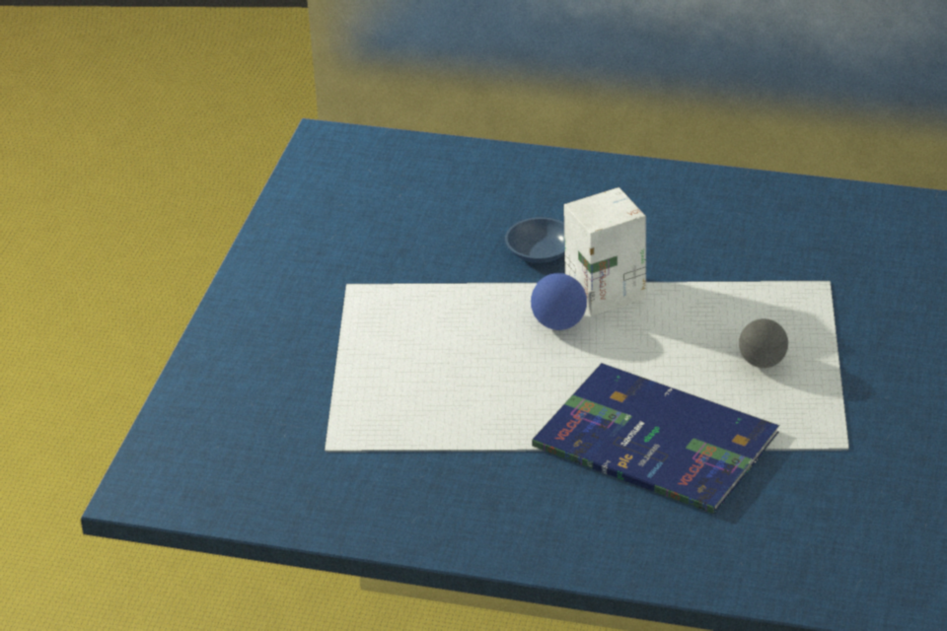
For my depth test, please say which of the ball at (764, 343) and the spot at (82, 394) is the farther object. Return JSON. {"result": "spot at (82, 394)"}
Estimate how far from the lens the box at (606, 249) is. [feet] No need to be exact. Return JSON. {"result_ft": 10}
How far do you reckon the spot at (26, 494) is from the box at (606, 249), in feet? No need to be exact. Return JSON. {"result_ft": 5}
The spot at (82, 394) from the bowl at (537, 240), distance, in feet? No need to be exact. Return JSON. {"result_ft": 5}
